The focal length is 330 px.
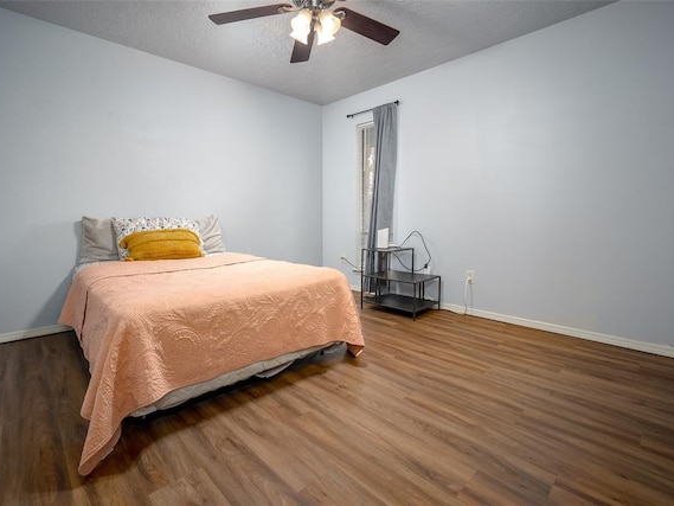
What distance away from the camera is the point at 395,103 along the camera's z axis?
3.78 metres

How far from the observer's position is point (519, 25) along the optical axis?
2739 mm

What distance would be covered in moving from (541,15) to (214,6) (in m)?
2.46

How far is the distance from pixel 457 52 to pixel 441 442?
3271 mm

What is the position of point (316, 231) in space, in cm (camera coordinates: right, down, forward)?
(-29, -30, 474)

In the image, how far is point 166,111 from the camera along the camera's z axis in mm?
3251

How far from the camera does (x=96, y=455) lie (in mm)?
1286

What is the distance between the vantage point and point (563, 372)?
2167 mm

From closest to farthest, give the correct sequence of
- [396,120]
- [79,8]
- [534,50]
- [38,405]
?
1. [38,405]
2. [79,8]
3. [534,50]
4. [396,120]

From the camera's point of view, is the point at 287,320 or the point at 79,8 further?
the point at 79,8

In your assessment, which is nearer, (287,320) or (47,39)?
(287,320)

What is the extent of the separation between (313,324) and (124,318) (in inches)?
42.6

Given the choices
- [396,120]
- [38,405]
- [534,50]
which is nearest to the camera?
[38,405]

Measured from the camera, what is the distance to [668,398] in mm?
1863

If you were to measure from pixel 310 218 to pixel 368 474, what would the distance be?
3638 mm

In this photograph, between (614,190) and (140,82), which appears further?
(140,82)

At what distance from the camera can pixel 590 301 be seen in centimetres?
270

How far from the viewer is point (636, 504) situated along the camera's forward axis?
1.19m

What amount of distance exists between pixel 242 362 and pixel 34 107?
2668 mm

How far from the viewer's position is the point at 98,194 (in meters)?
2.90

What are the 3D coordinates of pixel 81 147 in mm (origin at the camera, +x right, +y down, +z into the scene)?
(-2191, -901, 2790)

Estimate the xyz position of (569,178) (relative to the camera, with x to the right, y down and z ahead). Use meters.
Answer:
(1.86, -0.60, 2.74)

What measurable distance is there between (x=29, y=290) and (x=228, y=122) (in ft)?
7.96
